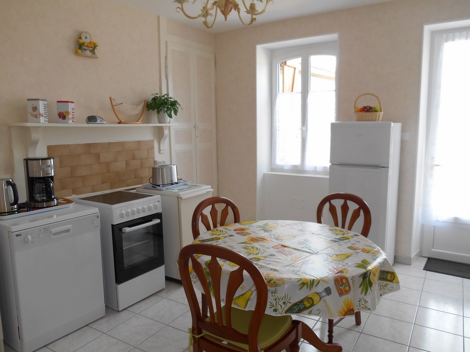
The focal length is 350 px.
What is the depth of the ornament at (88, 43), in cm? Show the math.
Edge pixels: (87, 31), (87, 57)
True span ~ 22.5 cm
Span in pixels = 57 - 31 = 26 px
Distance = focal length * true span / span in pixels = 350 * 22.5 / 26 = 302.9 cm
